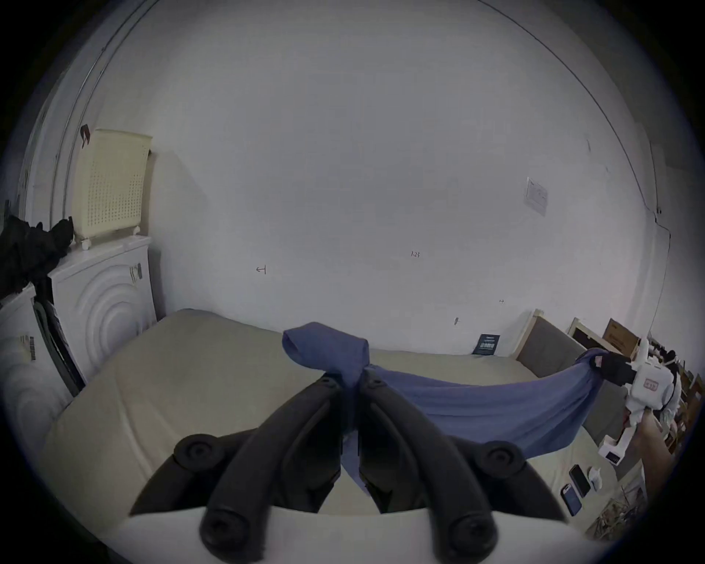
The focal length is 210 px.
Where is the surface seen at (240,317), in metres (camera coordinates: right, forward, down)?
(-0.539, 0.898, 0.164)

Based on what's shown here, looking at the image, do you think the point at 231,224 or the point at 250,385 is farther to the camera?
the point at 231,224

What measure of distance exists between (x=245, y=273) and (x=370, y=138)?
76.9 centimetres

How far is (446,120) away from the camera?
670 millimetres

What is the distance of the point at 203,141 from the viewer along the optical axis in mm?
626

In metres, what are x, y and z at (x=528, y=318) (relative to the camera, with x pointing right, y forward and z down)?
(1.135, 1.023, 0.231)

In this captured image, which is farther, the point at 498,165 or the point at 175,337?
the point at 498,165

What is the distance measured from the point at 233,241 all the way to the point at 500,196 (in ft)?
4.116

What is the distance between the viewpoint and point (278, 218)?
2.551ft

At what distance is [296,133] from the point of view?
2.191 feet

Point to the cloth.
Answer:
[350, 384]

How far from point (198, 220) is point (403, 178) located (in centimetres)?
91.3

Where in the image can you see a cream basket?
(111,183)

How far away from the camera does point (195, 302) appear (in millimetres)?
863

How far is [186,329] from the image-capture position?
26.95 inches

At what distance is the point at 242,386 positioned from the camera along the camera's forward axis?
54.5 cm

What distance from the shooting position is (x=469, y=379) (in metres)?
0.808

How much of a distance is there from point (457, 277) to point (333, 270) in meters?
0.584
